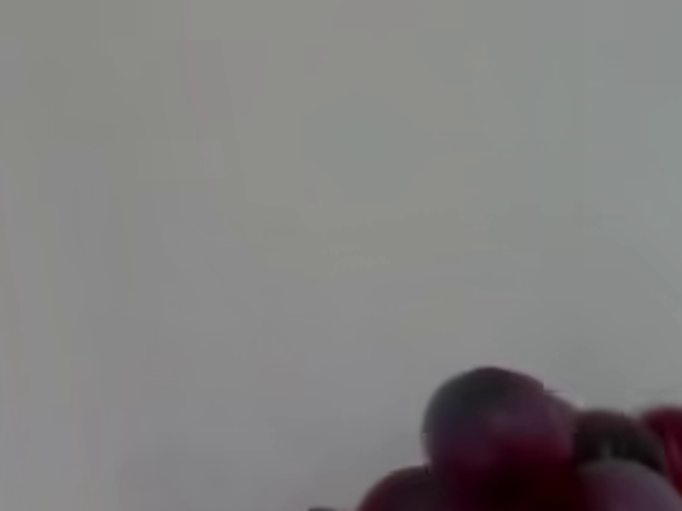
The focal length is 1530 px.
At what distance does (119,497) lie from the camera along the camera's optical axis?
273 millimetres

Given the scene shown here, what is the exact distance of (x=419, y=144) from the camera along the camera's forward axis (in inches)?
12.80

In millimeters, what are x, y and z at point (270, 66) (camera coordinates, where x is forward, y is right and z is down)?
(348, -16, -43)

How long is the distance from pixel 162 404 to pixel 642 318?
3.56 inches

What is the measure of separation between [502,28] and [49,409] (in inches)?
5.36

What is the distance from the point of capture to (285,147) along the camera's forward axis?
329 mm

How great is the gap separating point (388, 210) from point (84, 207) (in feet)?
0.21

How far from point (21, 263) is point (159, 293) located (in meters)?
0.03

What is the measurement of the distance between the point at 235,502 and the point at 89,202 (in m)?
0.08

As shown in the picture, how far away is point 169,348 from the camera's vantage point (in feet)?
0.96

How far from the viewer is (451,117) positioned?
33.0cm

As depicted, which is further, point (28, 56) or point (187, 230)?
point (28, 56)

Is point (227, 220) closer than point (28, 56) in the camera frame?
Yes

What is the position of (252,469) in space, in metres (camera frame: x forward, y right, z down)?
(0.274, -0.016, 0.038)

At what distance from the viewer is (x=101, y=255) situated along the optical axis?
31.2 centimetres

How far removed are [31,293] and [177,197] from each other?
3.7 cm

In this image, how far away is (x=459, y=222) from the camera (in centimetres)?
30.9

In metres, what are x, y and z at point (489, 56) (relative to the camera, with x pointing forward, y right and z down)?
(0.342, 0.033, -0.045)

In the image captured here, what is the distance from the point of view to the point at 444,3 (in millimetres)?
357

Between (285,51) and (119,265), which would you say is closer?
(119,265)

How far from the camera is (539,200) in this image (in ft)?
1.02
